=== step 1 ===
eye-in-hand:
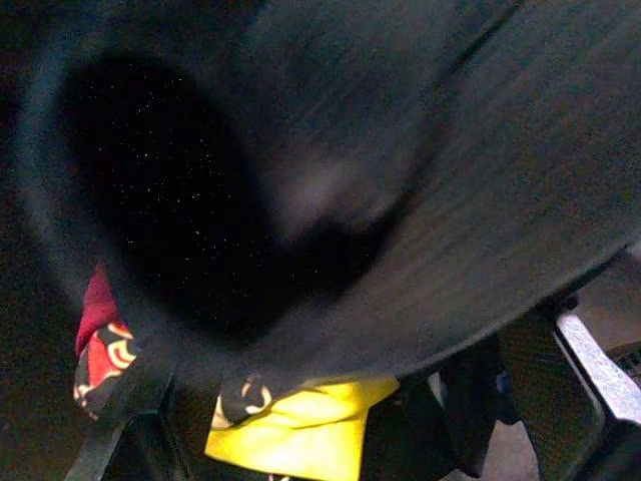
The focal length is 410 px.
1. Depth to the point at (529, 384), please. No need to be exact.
0.08 meters
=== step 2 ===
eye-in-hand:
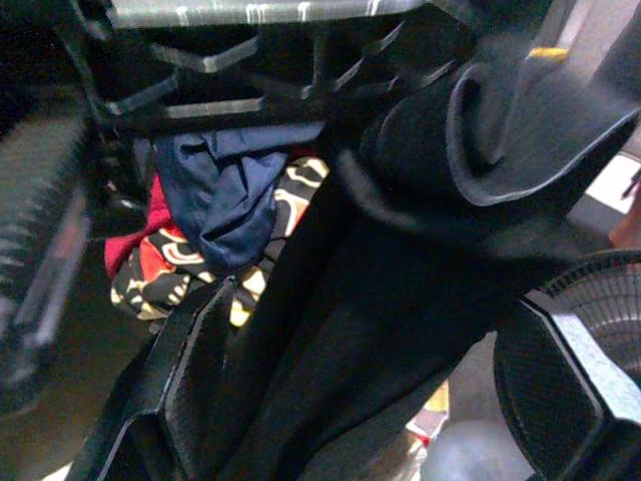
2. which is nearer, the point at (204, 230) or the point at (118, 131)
The point at (118, 131)
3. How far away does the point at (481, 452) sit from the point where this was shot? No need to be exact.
0.76 meters
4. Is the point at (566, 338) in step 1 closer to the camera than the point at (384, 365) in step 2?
Yes
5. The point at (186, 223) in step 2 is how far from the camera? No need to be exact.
0.32 meters
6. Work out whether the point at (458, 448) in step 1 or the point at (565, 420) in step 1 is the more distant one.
The point at (458, 448) in step 1
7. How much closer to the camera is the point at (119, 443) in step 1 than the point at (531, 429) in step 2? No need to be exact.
0.02 meters
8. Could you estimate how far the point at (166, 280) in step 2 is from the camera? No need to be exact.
0.33 meters
